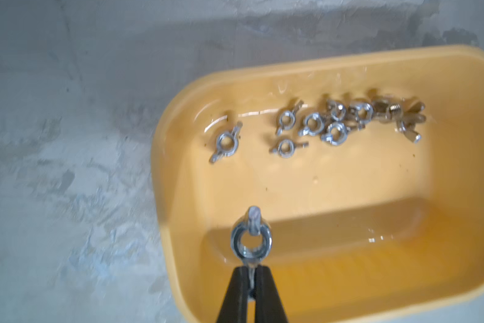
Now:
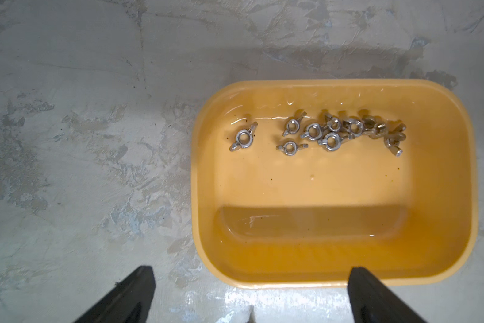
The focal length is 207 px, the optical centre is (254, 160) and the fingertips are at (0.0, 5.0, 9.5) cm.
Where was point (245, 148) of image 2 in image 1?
[229, 155]
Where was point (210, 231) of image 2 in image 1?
[197, 263]
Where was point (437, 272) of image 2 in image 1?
[475, 285]
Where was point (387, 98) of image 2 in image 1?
[405, 73]
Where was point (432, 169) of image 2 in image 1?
[459, 156]
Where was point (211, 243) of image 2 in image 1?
[200, 280]
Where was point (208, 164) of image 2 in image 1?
[184, 181]
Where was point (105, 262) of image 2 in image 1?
[72, 318]
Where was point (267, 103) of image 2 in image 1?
[252, 95]
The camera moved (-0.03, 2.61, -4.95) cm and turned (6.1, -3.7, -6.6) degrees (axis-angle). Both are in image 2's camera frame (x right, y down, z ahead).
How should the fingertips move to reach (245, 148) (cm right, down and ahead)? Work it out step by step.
Same point in image 1: (229, 155)
Lens distortion: small
Without the rotation = (229, 155) rotated by (-6.1, 3.7, 6.6) degrees = (242, 175)
Shift in y = 175 − 148 = 27 px
Pixels from centre = 175 − 160 = 15 px
Depth = (focal length × move down − pixels from centre × move ahead) / shift = (207 × 2.61 − 15 × (-4.95)) / 27 = (540.27 − (-74.25)) / 27 = 614.52 / 27 = 22.8 cm
Right of the camera = (x − centre x) × depth / focal length = (245 − 254) × 22.8 / 207 = -1.0 cm
Down from the camera = (y − centre y) × depth / focal length = (148 − 160) × 22.8 / 207 = -1.3 cm
From the fingertips = (right, down, depth) − fingertips = (-1.0, -1.3, 22.8) − (0.0, 5.0, 9.5) = (-1.0, -6.3, 13.3) cm
Between the fingers? no
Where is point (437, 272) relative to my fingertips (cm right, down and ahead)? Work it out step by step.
Same point in image 1: (475, 285)
Lens distortion: small
Without the rotation = (475, 285) rotated by (-6.1, 3.7, 6.6) degrees = (507, 360)
Shift in y = 360 − 272 = 88 px
Pixels from centre = 360 − 160 = 200 px
Depth = (focal length × move down − pixels from centre × move ahead) / shift = (207 × 2.61 − 200 × (-4.95)) / 88 = (540.27 − (-990)) / 88 = 1530.27 / 88 = 17.4 cm
Right of the camera ≈ 15.5 cm
Down from the camera ≈ 8.9 cm
From the fingertips = (right, down, depth) − fingertips = (15.5, 8.9, 17.4) − (0.0, 5.0, 9.5) = (15.5, 3.9, 7.9) cm
Between the fingers? no
